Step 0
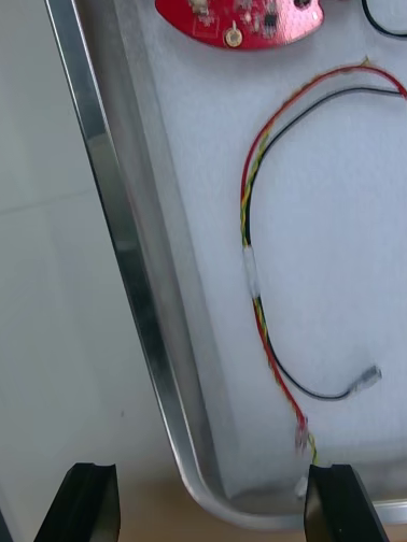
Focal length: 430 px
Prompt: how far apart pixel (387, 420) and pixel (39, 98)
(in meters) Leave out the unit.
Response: 0.228

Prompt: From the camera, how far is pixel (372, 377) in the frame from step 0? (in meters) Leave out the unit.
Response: 0.202

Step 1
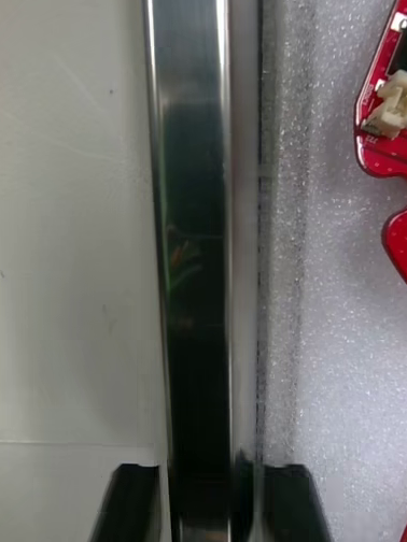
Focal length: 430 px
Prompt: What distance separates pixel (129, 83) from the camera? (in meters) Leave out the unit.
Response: 0.087

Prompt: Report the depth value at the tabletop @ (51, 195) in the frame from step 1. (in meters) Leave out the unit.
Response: 0.095

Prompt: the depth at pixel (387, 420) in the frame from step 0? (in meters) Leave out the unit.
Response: 0.206

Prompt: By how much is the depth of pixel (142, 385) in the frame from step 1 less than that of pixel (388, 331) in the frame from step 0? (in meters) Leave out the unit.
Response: 0.087

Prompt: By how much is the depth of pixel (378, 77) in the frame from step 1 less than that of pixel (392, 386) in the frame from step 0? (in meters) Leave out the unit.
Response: 0.132

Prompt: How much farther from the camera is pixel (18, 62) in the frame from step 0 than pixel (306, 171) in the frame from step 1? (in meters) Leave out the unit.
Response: 0.112

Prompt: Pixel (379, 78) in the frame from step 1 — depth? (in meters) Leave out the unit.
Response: 0.069

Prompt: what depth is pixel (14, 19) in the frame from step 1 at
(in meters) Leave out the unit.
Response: 0.085

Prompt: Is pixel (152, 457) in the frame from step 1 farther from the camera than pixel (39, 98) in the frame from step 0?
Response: No

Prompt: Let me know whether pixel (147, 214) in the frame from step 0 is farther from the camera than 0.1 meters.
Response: Yes

